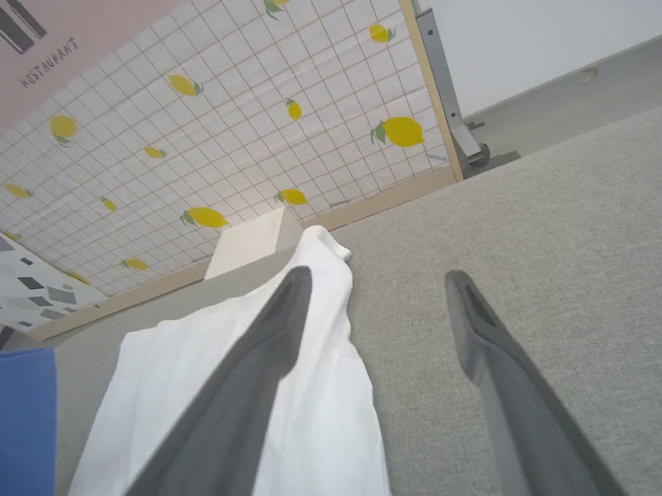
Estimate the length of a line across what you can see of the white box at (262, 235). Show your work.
Actual size ≈ 25.2 cm
Edge pixels: (213, 255), (298, 222)
Size in the image = sqrt((298 - 213)^2 + (255 - 222)^2) = 91 px
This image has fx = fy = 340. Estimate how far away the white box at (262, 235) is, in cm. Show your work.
Depth = focal length * actual size / size in the image = 340 * 25.2 / 91 = 94.2 cm
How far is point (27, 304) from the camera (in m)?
1.227
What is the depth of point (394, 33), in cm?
65.9
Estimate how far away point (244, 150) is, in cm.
82.6
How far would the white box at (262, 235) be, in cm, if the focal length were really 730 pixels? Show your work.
Depth = focal length * actual size / size in the image = 730 * 25.2 / 91 = 202.2 cm
